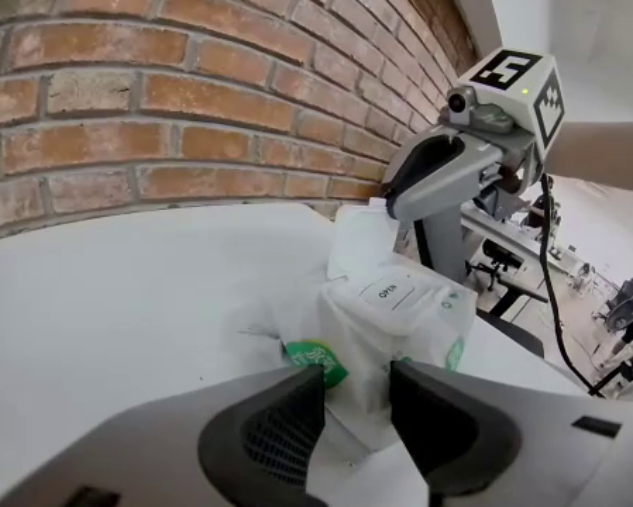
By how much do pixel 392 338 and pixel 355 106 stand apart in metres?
0.471

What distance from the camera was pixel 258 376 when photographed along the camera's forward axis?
8.1cm

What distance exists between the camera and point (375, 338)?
0.108 meters

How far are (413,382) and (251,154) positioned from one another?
0.374m

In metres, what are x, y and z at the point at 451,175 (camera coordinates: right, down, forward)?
(0.096, -0.058, 0.129)

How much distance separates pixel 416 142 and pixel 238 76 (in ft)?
0.888

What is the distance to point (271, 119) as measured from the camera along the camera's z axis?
12.70 inches

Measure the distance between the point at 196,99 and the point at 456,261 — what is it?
0.836 meters

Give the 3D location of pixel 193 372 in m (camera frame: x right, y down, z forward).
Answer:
(-0.081, 0.075, 0.121)

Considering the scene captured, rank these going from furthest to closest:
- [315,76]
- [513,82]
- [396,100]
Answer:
1. [396,100]
2. [315,76]
3. [513,82]

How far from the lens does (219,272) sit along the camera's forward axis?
0.211 meters

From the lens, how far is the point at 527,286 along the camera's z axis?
63.1cm

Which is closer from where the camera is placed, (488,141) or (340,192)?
(488,141)

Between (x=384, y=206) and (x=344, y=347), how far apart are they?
0.115m

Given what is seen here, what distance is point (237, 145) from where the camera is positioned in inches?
12.43

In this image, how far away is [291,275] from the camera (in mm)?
234

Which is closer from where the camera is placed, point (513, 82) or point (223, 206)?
point (513, 82)

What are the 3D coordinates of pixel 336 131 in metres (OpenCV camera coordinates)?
(0.034, -0.256, 0.410)

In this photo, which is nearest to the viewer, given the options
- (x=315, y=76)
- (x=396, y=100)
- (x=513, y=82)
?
(x=513, y=82)

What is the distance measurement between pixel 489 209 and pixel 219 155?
36.8cm

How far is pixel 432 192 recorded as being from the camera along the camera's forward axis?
136 millimetres

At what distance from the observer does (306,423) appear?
0.079m

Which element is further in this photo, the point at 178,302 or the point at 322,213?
the point at 322,213
